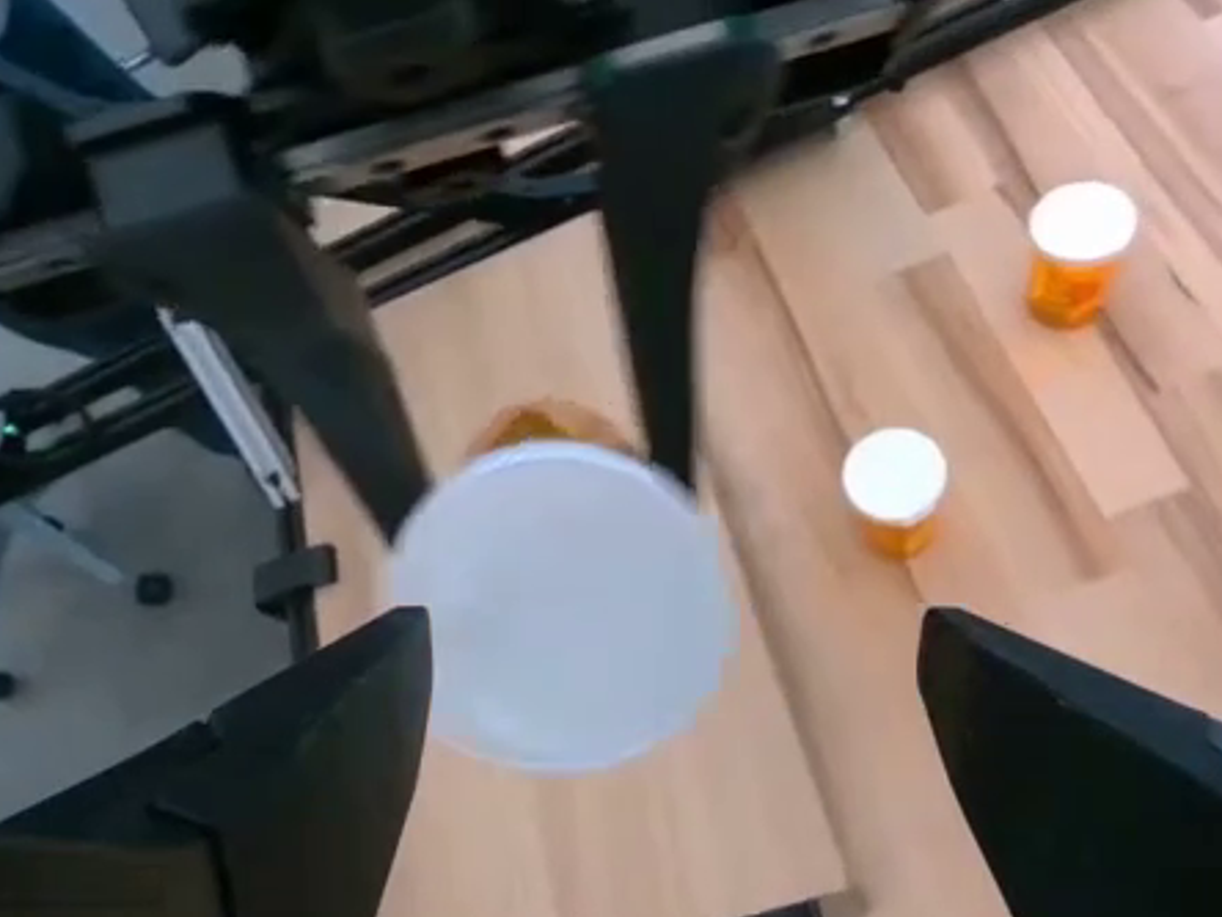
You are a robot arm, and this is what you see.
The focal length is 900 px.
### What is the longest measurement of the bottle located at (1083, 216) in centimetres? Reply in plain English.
I'd say 7.4 cm.

